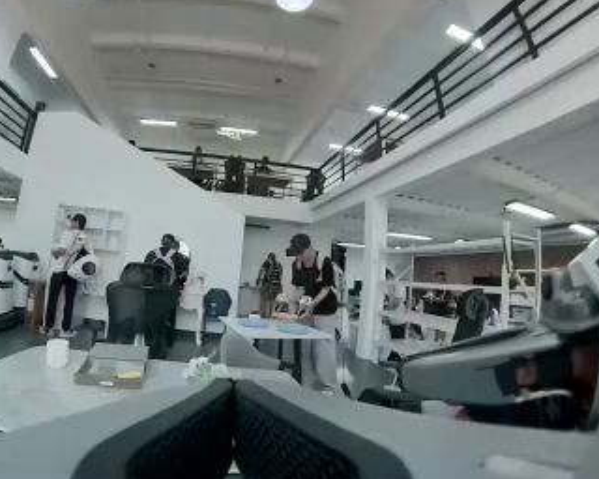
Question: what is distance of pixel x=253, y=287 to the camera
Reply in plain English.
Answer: Depth: 6.19 metres.

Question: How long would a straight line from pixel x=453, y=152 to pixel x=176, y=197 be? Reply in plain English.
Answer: The distance is about 3.90 metres.

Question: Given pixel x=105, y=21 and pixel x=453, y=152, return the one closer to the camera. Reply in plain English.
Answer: Looks like pixel x=453, y=152.

